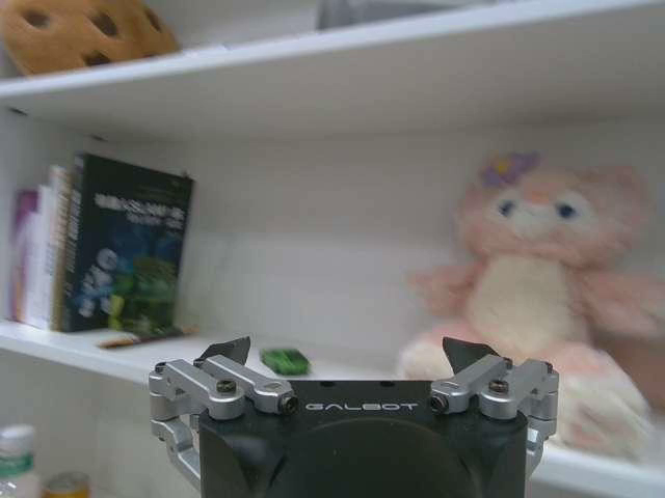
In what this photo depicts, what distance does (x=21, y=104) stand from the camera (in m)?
0.593

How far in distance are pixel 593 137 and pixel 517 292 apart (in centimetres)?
24.3

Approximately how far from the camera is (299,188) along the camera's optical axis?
646mm

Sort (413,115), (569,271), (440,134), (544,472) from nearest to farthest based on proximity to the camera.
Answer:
(544,472), (569,271), (413,115), (440,134)

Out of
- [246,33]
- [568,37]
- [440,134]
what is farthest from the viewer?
[246,33]

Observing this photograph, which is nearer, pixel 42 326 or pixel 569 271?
pixel 569 271

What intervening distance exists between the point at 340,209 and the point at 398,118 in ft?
0.519

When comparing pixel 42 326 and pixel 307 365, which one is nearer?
pixel 307 365

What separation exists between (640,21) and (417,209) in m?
0.313

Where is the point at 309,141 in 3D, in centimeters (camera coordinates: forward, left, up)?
(64.4, 2.9, 17.5)

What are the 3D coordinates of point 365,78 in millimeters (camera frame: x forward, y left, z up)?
(426, -40, 183)

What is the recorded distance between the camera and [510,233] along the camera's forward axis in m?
0.425

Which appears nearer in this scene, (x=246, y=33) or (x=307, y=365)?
(x=307, y=365)

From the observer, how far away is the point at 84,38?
585 mm

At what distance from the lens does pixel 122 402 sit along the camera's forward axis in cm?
77.0

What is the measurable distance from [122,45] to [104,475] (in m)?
0.781

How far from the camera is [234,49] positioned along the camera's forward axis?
1.363ft

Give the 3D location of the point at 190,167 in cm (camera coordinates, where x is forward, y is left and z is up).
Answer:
(73.4, 24.8, 15.3)

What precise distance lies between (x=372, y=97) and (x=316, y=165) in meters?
0.186

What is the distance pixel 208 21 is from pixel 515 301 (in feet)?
2.259

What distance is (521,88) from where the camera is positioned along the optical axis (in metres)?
0.422

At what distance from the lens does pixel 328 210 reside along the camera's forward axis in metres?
0.625

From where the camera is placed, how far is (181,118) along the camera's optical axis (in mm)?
600
